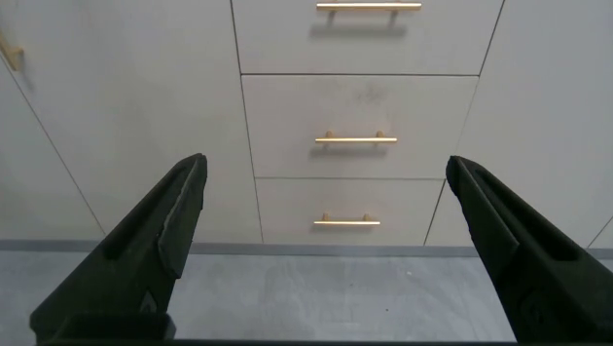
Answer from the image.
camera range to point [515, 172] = 0.679 metres
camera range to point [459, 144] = 0.635 metres
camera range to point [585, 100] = 0.577 metres
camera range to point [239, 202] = 0.735 metres
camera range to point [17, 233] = 0.814 metres
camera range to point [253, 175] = 0.685 metres
